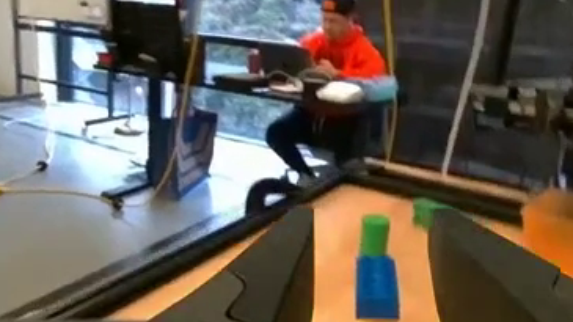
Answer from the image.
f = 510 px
Question: How far away does the surface at (427, 154) sit from the point where this was shot? (Unit: meters) Roughly is fine.
Answer: ~3.56 m

Question: Along the viewing direction, how far away is the surface at (36, 274)? (Unit: meters) Roughly is fine.
Answer: ~2.20 m

Question: Which is closest to the camera between the surface at (203, 310) and the surface at (333, 302)?
Answer: The surface at (203, 310)

Question: Measure the straight-line distance from the surface at (333, 302) to the surface at (36, 274). (Unit: meters) Roughly is fine.
Answer: ~2.05 m

Question: depth from camera for the surface at (206, 289)
(Unit: meters) Roughly is fine.
Answer: ~0.07 m

Question: What distance separates the surface at (435, 281) from the camera? (Unit: meters) Roughly is fine.
Answer: ~0.10 m

Question: If I'm looking through this camera, how far away is the surface at (101, 259)? (Unit: meters) Roughly is fine.
Answer: ~2.35 m

